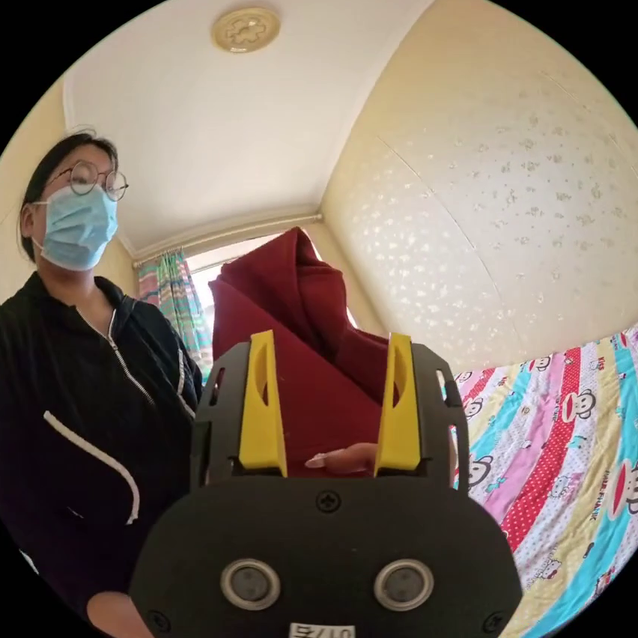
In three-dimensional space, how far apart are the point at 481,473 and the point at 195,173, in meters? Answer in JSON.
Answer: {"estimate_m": 2.68}
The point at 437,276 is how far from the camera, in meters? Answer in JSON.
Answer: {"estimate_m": 1.45}
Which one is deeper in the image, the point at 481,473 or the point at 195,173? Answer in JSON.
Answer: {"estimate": "point at 195,173"}
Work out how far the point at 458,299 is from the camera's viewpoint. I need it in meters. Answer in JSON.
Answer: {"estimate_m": 1.34}
